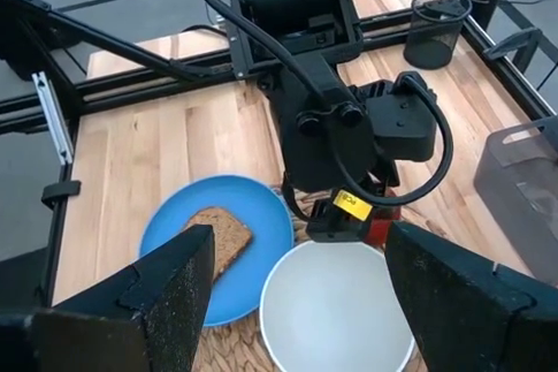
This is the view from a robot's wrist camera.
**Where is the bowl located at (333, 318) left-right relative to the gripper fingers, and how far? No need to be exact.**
Centering the tool tip on the bowl located at (333, 318) calls for a sideways translation of 6 cm right.

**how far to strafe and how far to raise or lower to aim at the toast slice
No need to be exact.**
The gripper is lined up with the toast slice once it moves 6 cm left and 20 cm down.

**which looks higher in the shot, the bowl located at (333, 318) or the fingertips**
In the shot, the fingertips appear higher than the bowl located at (333, 318).

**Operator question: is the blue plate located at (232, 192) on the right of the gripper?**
no

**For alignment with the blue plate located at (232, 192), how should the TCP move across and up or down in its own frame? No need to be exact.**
The alignment correction needed for the blue plate located at (232, 192) in the tool frame is 6 cm left and 16 cm down.

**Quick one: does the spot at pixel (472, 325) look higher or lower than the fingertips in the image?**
The spot at pixel (472, 325) is lower in the image.

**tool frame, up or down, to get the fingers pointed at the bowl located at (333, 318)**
For pointing at the bowl located at (333, 318), the required vertical shift in the gripper frame is down.

